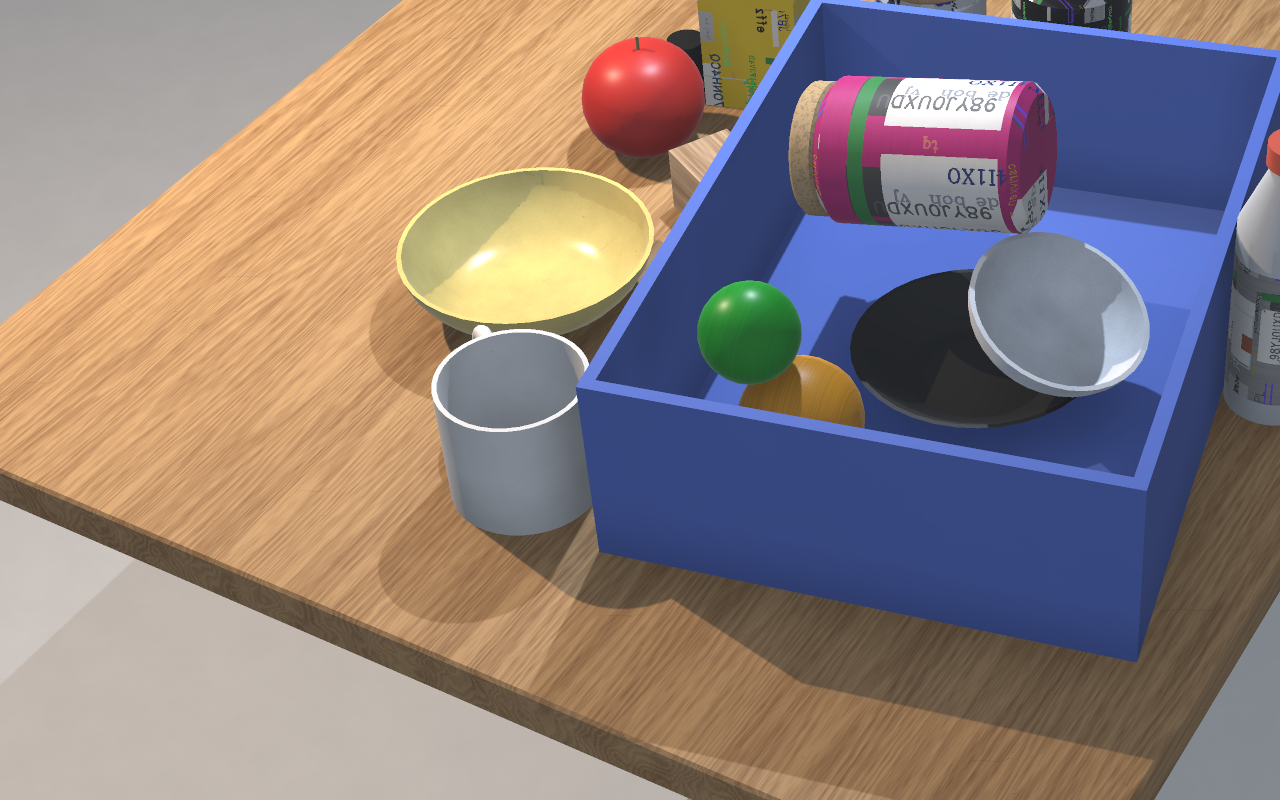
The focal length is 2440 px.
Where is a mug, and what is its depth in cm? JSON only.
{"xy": [515, 461], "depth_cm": 133.4}
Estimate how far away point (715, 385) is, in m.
1.45
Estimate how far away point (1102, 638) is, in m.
1.25
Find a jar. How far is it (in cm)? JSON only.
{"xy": [925, 153], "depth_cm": 136.7}
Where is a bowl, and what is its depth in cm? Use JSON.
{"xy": [526, 250], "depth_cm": 156.6}
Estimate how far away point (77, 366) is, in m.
1.52
